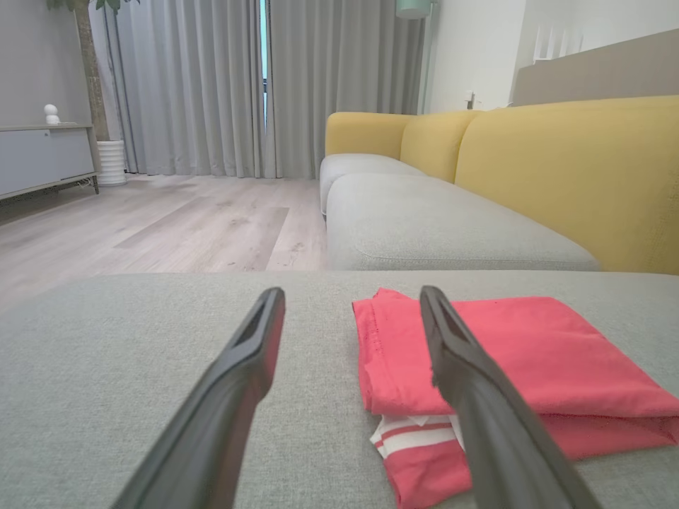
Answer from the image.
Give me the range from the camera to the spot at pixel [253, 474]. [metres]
about 0.192 metres
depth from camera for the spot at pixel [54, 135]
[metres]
about 2.198 metres
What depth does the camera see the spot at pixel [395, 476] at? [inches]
about 7.1 inches
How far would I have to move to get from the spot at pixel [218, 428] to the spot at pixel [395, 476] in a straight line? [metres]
about 0.157 metres
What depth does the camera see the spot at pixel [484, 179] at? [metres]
about 1.362 metres
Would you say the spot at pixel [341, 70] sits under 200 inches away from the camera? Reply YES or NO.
YES
